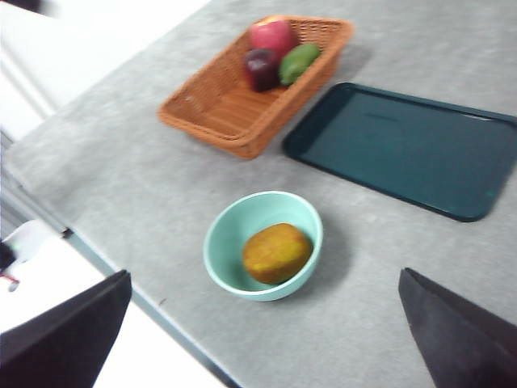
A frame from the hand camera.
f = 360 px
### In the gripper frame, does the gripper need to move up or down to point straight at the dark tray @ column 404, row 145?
You'd move down.

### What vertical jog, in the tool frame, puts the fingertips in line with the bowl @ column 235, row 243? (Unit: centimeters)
The TCP, moving up or down in the tool frame to center on the bowl @ column 235, row 243, needs to go 12.6 centimeters down.

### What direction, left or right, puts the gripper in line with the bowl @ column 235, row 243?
Left, no doubt.

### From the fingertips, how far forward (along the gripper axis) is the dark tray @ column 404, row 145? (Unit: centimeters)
Roughly 34.2 centimeters ahead of the tips.

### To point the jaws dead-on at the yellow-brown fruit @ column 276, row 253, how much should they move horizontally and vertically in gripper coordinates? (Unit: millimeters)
Shift 11 millimeters to the right and 114 millimeters down.

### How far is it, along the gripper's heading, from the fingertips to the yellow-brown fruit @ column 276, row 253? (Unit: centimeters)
Roughly 21.0 centimeters ahead of the tips.

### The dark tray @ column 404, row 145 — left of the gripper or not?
no

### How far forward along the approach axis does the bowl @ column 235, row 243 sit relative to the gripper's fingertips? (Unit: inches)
It's 9.9 inches.

